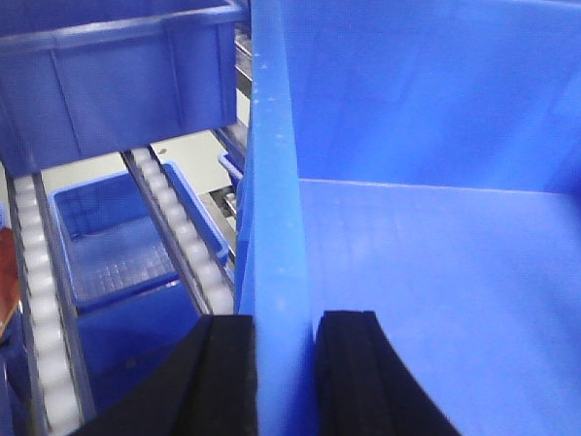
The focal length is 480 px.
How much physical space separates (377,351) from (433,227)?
31.5cm

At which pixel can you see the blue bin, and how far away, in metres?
(445, 282), 0.349 metres

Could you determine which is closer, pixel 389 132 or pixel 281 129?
pixel 281 129

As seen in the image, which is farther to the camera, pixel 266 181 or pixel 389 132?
pixel 389 132

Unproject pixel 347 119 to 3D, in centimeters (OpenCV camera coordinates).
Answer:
(4.0, -7.0, 34.0)

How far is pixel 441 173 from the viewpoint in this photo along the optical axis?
394mm

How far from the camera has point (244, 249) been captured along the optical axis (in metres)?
0.243

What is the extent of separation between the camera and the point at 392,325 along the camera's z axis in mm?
311

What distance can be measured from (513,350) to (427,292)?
0.063 metres

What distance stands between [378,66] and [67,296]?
376 mm

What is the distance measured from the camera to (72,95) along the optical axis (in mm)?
557

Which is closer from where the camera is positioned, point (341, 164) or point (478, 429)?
point (478, 429)

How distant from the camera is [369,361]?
9.4 cm

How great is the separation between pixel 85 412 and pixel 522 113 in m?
0.405

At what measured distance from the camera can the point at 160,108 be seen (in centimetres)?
62.9

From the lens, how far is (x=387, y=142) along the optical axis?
35.6 centimetres

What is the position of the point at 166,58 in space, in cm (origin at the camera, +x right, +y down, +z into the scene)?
(-15.3, -19.7, 58.4)

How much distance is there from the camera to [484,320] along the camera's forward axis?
33.2 centimetres
